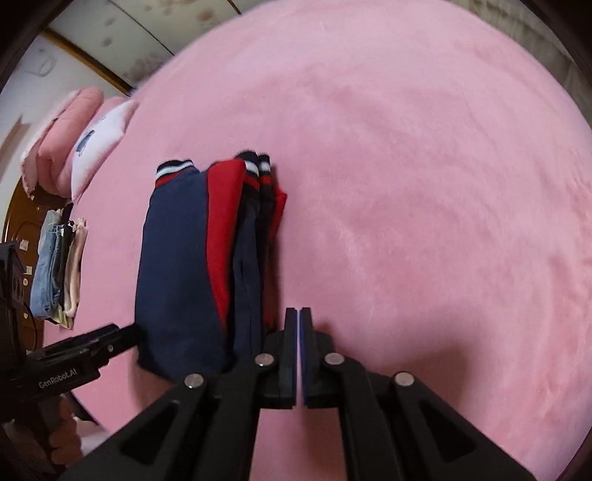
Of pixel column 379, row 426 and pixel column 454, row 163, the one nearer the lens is pixel column 379, row 426.
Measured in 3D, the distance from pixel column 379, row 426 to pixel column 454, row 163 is 18.0 centimetres.
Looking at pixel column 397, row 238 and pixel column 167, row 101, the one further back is pixel column 167, row 101.
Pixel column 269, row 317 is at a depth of 16.7 centimetres.
